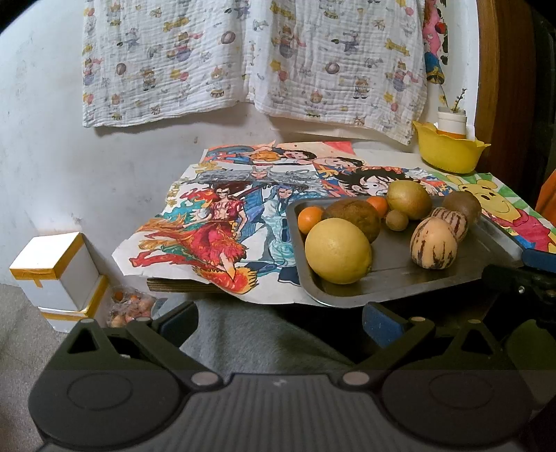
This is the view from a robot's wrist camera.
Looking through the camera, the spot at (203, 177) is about 437 mm away.
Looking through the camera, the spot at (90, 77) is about 467 mm away.
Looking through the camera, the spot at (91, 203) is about 713 mm away.
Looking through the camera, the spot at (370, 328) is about 119 mm away.
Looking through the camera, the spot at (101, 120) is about 550 mm away.
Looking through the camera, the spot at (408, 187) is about 303 mm away.
